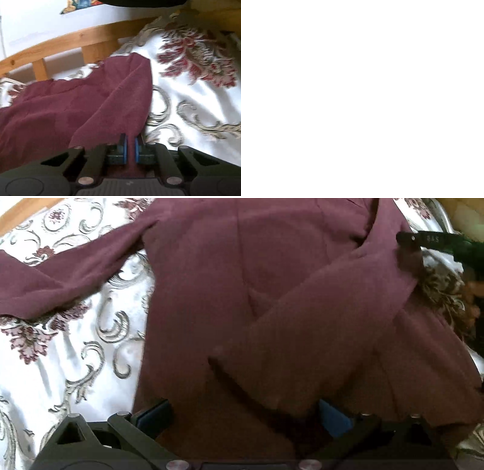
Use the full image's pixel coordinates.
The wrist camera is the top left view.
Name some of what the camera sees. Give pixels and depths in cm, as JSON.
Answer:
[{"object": "rail", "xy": [68, 41], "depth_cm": 44.5}]

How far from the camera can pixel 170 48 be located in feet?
0.843

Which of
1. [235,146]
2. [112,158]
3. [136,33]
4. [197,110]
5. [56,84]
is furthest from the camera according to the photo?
[136,33]

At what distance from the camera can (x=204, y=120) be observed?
161 mm

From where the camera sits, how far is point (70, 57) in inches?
19.22

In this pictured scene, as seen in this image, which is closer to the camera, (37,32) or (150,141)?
(150,141)

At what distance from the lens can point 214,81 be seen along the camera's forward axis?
0.633ft

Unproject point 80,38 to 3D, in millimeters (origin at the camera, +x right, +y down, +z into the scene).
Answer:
(-129, -189, 446)

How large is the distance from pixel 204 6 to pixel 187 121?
0.396m

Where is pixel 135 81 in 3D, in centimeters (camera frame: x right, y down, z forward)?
(2.0, -2.1, 19.7)

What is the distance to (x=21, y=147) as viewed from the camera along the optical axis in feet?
0.731

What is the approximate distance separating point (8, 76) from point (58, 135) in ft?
1.526

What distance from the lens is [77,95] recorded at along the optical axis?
28.1cm

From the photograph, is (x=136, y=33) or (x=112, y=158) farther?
(x=136, y=33)

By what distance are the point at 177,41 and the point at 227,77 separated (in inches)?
4.75

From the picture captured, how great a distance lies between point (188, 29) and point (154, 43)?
0.082m

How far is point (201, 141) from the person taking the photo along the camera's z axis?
0.139 metres

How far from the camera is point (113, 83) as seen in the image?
0.270m
